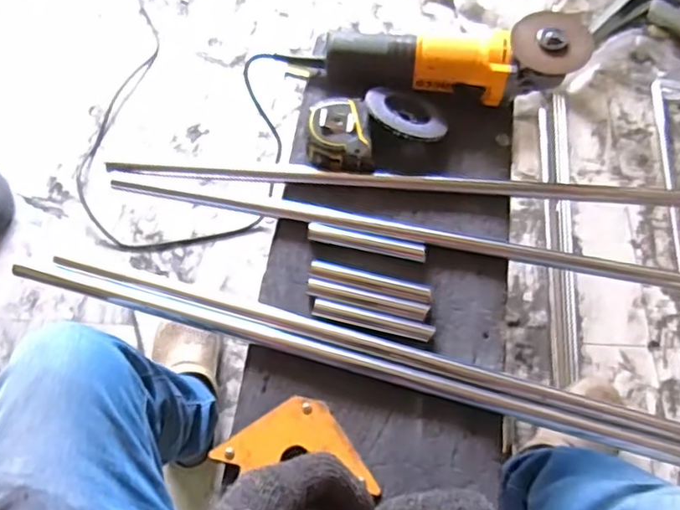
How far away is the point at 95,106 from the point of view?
115.2 centimetres

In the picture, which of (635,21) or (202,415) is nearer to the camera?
(202,415)

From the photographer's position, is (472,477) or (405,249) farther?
(405,249)

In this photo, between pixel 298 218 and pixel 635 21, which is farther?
pixel 635 21

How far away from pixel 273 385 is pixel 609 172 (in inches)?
32.68

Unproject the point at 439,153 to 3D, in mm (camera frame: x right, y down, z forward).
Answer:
(111, -114, 677)

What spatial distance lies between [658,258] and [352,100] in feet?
2.293

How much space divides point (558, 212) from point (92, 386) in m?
0.872

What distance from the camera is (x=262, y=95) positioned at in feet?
3.830

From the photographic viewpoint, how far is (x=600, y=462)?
701 mm

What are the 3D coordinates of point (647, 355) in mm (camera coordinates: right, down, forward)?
(501, 163, 1003)

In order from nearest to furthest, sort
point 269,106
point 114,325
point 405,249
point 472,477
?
point 472,477, point 405,249, point 114,325, point 269,106

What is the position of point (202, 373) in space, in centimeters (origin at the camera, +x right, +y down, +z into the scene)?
(-20.5, 17.6, 89.4)

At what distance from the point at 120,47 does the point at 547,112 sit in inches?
33.84

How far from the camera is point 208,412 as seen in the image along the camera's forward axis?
32.14 inches

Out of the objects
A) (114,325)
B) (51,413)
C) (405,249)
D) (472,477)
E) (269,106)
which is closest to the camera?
(51,413)

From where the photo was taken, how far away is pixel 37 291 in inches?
40.12

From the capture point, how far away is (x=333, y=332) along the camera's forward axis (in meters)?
0.601

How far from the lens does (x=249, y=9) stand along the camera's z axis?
1.253m

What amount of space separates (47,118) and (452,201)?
87.1cm

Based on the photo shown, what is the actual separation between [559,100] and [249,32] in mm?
638

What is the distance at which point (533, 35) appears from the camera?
630 millimetres

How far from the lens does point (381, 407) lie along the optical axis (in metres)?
0.580
